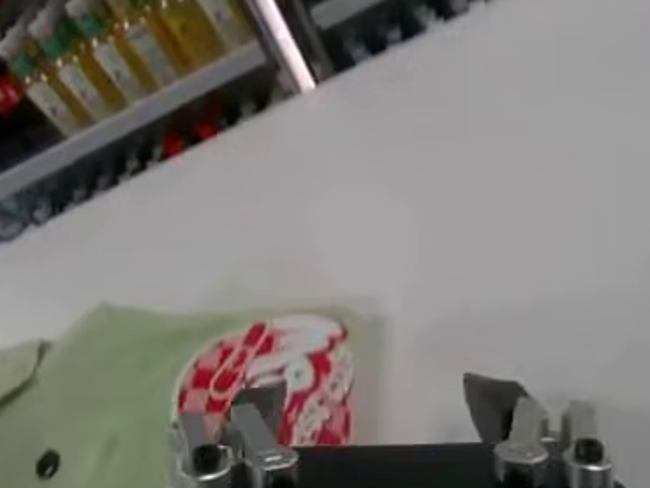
Depth to the spot at (520, 303), please. Give it in millimetres. Digits only.
276
how far away is the spot at (458, 390) from the spot at (425, 30)
Give it in millimetres. Digits only.
987
The spot at (458, 390) is how far from the camera (millimetres)? Digits only.
257
Where along the depth axis is the spot at (451, 282), counting from the camera (millimetres)? Digits only.
307
The spot at (589, 87) and the spot at (425, 30): which is further from the camera?
spot at (425, 30)
Need to know if the spot at (443, 328) is further from the camera than the spot at (404, 263).
No.
Tell me the distance between the spot at (404, 263) and the spot at (451, 282). Give it in millimetres. Digits only.
38
Give an estimate of the distance between the spot at (589, 87) and the spot at (520, 303). Give it in millimetres. Digits only.
186
